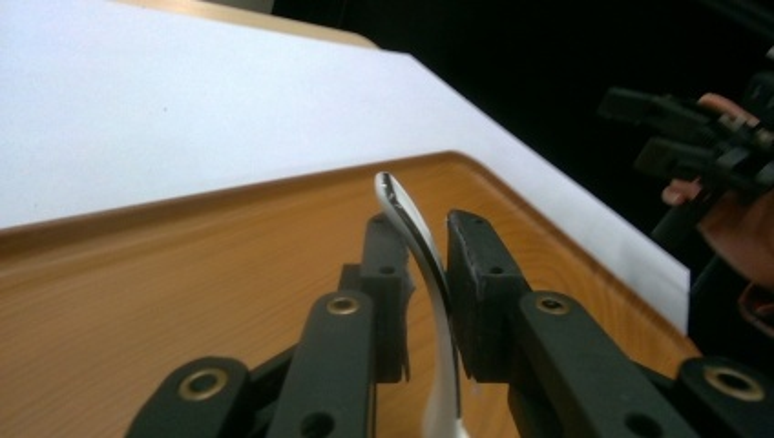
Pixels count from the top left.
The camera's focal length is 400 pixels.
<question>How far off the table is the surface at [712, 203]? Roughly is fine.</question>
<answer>10 cm</answer>
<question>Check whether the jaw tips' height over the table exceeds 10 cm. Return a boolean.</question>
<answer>false</answer>
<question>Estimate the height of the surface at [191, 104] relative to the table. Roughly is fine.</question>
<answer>0 cm</answer>
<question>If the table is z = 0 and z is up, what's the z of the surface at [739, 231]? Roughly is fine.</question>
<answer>9 cm</answer>
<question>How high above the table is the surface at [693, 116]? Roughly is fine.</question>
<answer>14 cm</answer>
